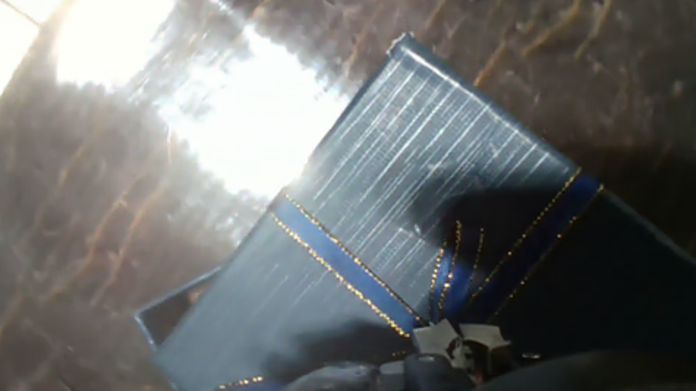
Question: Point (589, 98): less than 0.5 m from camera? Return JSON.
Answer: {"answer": true}

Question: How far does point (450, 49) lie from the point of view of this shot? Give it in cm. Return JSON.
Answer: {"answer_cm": 36}

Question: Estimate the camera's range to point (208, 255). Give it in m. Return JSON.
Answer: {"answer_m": 0.37}

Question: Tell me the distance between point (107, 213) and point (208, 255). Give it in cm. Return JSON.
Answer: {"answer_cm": 6}

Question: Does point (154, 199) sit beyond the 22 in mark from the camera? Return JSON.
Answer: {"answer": false}

